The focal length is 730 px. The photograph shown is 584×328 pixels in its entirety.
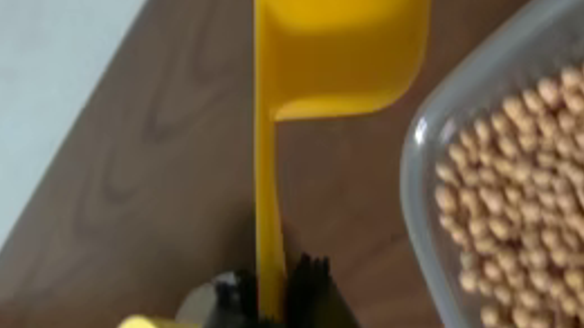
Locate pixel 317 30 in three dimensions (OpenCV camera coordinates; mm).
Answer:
(4, -22, 118)

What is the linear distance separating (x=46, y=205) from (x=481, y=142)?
2.192 ft

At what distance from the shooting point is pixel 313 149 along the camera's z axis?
0.43 metres

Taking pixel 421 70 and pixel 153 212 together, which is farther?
pixel 153 212

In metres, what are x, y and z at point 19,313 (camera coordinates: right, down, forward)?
(-0.338, 0.183, 0.912)

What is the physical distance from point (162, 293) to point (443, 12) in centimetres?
34.6

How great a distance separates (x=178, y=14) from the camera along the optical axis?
56.4cm

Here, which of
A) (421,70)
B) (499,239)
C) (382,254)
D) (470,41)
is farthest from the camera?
(382,254)

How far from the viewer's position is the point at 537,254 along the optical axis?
243 millimetres

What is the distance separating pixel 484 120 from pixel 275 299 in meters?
0.18

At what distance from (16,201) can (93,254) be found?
21.4 centimetres

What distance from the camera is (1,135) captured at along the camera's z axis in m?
0.73

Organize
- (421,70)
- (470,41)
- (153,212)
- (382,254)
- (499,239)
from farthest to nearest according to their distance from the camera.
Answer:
(153,212), (382,254), (421,70), (470,41), (499,239)

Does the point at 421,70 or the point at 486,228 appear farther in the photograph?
the point at 421,70

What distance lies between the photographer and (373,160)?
38.7 cm

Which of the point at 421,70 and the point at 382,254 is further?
the point at 382,254

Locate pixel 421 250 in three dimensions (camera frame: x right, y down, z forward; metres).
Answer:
(0.044, 0.029, 0.260)

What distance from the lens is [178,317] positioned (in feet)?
1.84

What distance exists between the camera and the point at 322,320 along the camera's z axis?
0.08m

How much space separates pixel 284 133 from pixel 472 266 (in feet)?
0.71

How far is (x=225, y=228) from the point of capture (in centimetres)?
51.0

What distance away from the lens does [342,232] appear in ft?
1.34
